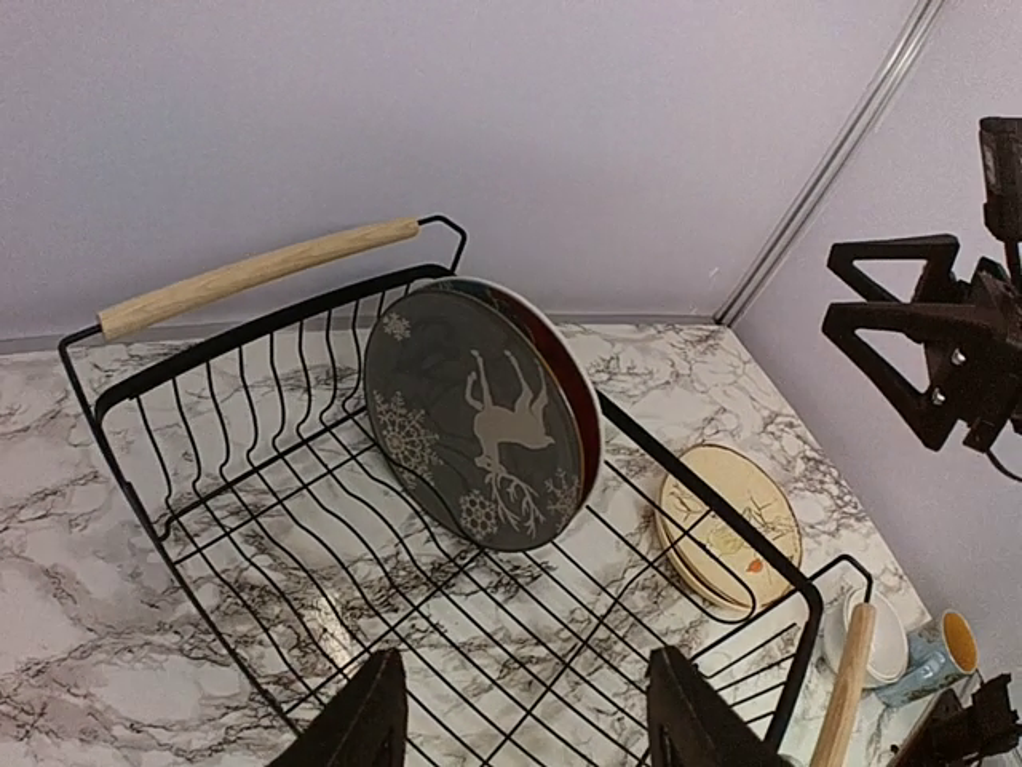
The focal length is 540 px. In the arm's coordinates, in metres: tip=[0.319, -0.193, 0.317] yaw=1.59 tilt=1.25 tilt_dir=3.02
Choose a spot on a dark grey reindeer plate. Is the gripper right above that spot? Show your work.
Dark grey reindeer plate: pixel (476, 419)
Where the gripper would land: below the image
Offset right in the image ~ 0.037 m
Offset up in the image ~ 0.249 m
Image right, in the arm's axes = (cos(yaw), sin(yaw)) = (cos(1.59), sin(1.59)) = (-0.019, 1.000)
Image up, in the arm's axes = (-sin(yaw), cos(yaw)) = (-1.000, -0.019)
Move = offset right * image right + offset up * image up = 0.037 * (-0.019, 1.000) + 0.249 * (-1.000, -0.019) = (-0.250, 0.032) m
Target = tip + move = (0.319, -0.193) + (-0.250, 0.032) = (0.069, -0.161) m
Length of the move = sqrt((-0.250)**2 + 0.032**2) = 0.252 m
Lined up (within 0.02 m)? 0.252 >= 0.02, so no
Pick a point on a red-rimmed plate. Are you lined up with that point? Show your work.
Red-rimmed plate: pixel (586, 401)
Where the gripper would land: below the image
Offset right in the image ~ 0.088 m
Offset up in the image ~ 0.212 m
Image right, in the arm's axes = (cos(yaw), sin(yaw)) = (cos(1.59), sin(1.59)) = (-0.019, 1.000)
Image up, in the arm's axes = (-sin(yaw), cos(yaw)) = (-1.000, -0.019)
Move = offset right * image right + offset up * image up = 0.088 * (-0.019, 1.000) + 0.212 * (-1.000, -0.019) = (-0.214, 0.084) m
Target = tip + move = (0.319, -0.193) + (-0.214, 0.084) = (0.105, -0.109) m
Length of the move = sqrt((-0.214)**2 + 0.084**2) = 0.230 m
Lined up (within 0.02 m)? 0.230 >= 0.02, so no
